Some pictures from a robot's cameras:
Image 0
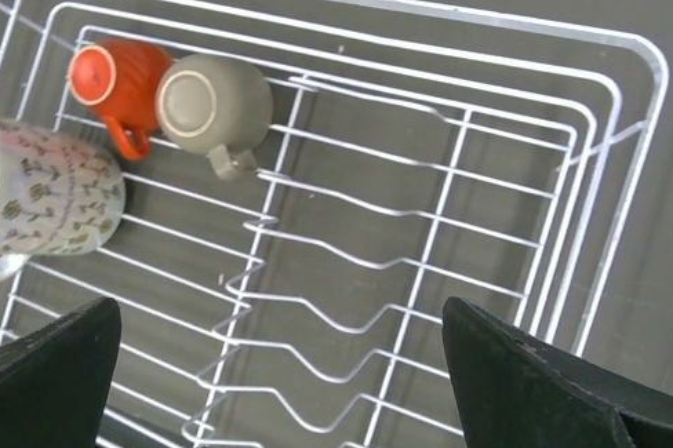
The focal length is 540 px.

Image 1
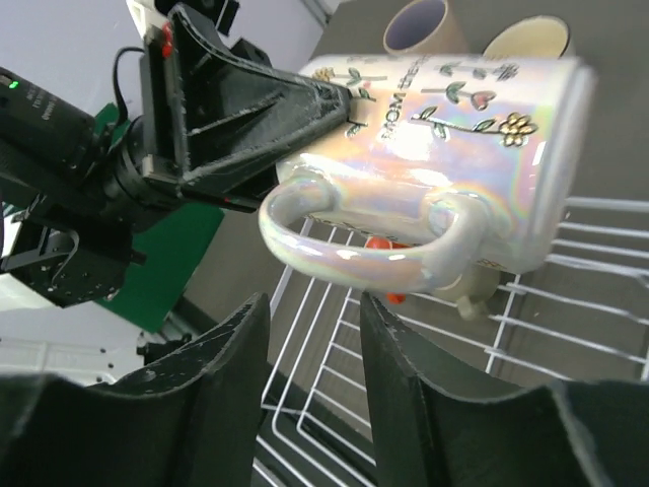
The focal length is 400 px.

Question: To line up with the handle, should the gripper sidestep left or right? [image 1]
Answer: right

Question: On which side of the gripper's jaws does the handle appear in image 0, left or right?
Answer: left

